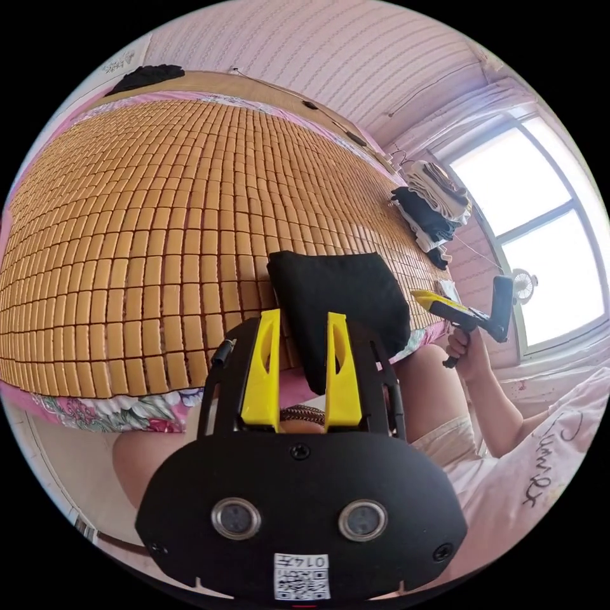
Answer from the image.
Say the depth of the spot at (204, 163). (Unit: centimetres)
Approximately 26.6 centimetres.
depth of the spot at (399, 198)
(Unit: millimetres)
Approximately 690 millimetres.
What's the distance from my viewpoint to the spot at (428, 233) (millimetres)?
Approximately 669 millimetres.
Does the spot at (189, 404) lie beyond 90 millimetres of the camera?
Yes.
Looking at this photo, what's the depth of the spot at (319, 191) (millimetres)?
Approximately 434 millimetres.
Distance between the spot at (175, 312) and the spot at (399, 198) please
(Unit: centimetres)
Approximately 96.0 centimetres.
